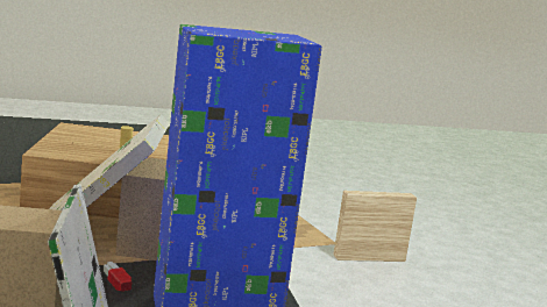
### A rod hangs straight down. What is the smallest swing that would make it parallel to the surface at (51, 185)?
approx. 0°

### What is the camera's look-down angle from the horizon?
approx. 15°

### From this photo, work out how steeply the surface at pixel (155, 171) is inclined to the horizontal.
approx. 0°

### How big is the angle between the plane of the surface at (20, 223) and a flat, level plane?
approx. 0°

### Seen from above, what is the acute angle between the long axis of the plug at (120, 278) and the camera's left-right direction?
approx. 54°

